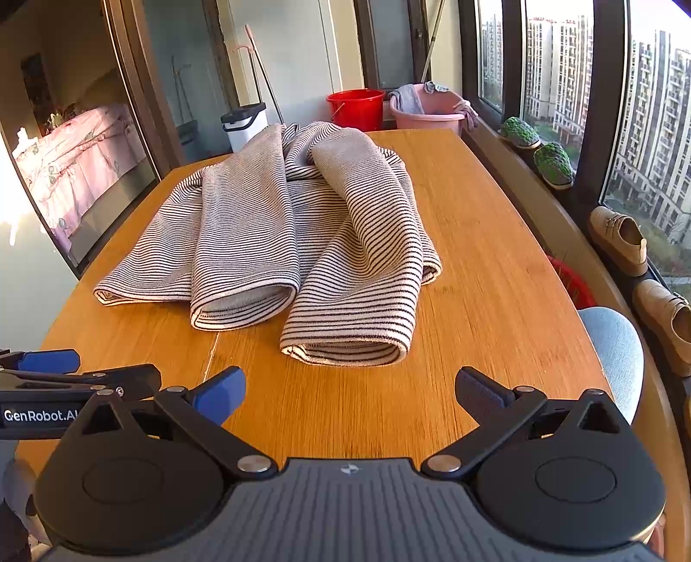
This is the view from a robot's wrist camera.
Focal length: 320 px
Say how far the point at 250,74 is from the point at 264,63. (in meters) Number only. 0.111
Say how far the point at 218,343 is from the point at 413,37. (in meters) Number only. 2.040
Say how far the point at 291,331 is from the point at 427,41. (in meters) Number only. 2.034
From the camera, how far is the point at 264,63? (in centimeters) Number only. 153.3
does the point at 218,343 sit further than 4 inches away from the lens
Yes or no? Yes
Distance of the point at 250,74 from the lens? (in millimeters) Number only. 1561
